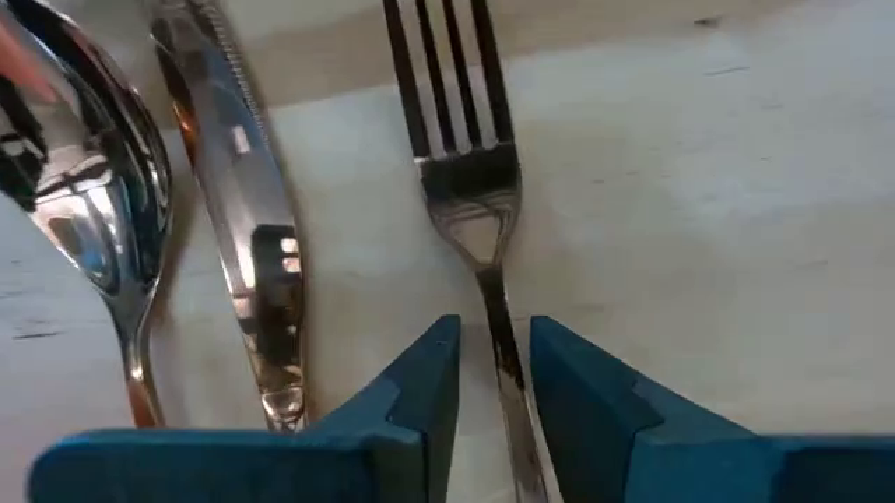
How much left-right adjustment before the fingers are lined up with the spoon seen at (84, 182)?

91 mm left

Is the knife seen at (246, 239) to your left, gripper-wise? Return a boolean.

true

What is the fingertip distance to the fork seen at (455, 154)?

44 mm

